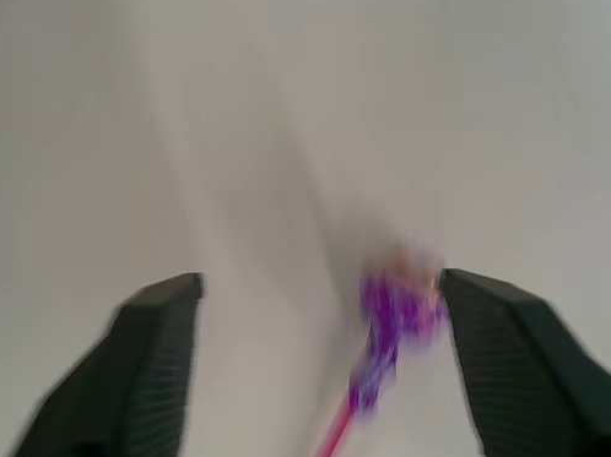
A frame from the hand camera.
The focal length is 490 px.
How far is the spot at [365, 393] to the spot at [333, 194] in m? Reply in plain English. Taking depth into account, the spot at [365, 393] and the spot at [333, 194] are 0.059 m apart.
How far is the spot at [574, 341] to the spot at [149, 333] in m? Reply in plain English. Taking depth into account, the spot at [574, 341] and the spot at [149, 333] are 0.063 m apart.
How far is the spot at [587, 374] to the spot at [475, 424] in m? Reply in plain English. Taking depth into account, the spot at [587, 374] and the spot at [475, 424] are 0.026 m apart.
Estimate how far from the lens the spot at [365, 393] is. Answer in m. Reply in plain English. Along the camera's viewing axis, the spot at [365, 393] is 0.133 m out.
